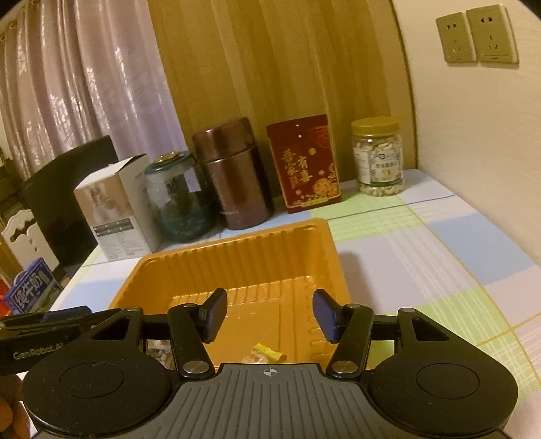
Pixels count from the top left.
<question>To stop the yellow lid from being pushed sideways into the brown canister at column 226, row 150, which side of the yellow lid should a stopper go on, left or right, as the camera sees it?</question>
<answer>left</answer>
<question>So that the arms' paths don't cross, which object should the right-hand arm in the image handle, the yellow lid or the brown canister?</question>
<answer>the yellow lid</answer>
